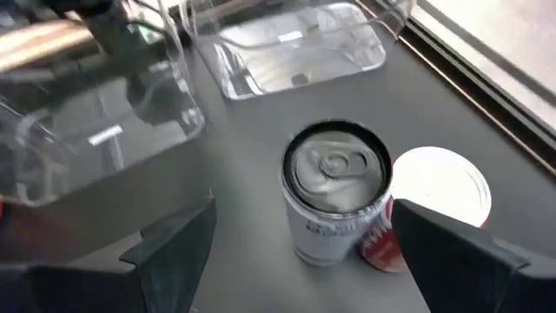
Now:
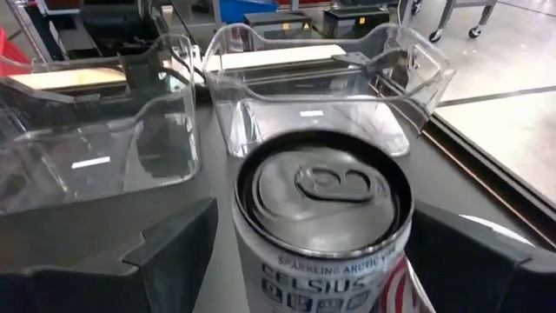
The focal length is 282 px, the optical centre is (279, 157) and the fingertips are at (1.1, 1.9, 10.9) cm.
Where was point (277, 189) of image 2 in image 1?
[309, 176]
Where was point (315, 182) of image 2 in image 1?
[332, 167]
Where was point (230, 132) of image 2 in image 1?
[219, 74]
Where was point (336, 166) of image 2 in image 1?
[343, 150]
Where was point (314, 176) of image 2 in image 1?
[331, 162]
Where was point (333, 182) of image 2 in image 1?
[343, 164]
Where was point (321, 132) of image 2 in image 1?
[329, 122]
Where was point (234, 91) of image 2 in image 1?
[213, 36]
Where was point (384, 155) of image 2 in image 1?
[371, 133]
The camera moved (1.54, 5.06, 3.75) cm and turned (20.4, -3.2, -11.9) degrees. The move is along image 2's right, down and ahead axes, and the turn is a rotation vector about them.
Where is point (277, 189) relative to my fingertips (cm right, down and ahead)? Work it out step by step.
Same point in image 1: (309, 176)
Lens distortion: small
With the camera's turn undone = (309, 176) rotated by (-20.4, 3.2, 11.9) degrees = (313, 292)
Parallax in y = 292 - 189 = 103 px
Pixels from centre = 292 - 157 = 135 px
Depth = (focal length * move down - pixels from centre * move ahead) / parallax = (282 * 5.06 - 135 * 3.75) / 103 = (1426.92 - 506.25) / 103 = 920.67 / 103 = 8.9 cm
Right of the camera = (x - centre x) * depth / focal length = (277 - 279) * 8.9 / 282 = -0.1 cm
Down from the camera = (y - centre y) * depth / focal length = (189 - 157) * 8.9 / 282 = 1.0 cm
Offset = (right, down, depth) - fingertips = (-0.1, 1.0, 8.9) - (1.1, 1.9, 10.9) = (-1.2, -0.9, -2.0) cm
Is that point where the fingertips would close? maybe
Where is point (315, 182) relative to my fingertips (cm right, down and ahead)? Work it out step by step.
Same point in image 1: (332, 167)
Lens distortion: small
With the camera's turn undone = (332, 167) rotated by (-20.4, 3.2, 11.9) degrees = (339, 288)
Parallax in y = 288 - 182 = 106 px
Pixels from centre = 288 - 157 = 131 px
Depth = (focal length * move down - pixels from centre * move ahead) / parallax = (282 * 5.06 - 131 * 3.75) / 106 = (1426.92 - 491.25) / 106 = 935.67 / 106 = 8.8 cm
Right of the camera = (x - centre x) * depth / focal length = (315 - 279) * 8.8 / 282 = 1.1 cm
Down from the camera = (y - centre y) * depth / focal length = (182 - 157) * 8.8 / 282 = 0.8 cm
Offset = (right, down, depth) - fingertips = (1.1, 0.8, 8.8) - (1.1, 1.9, 10.9) = (0.0, -1.1, -2.1) cm
Is that point where the fingertips would close? maybe
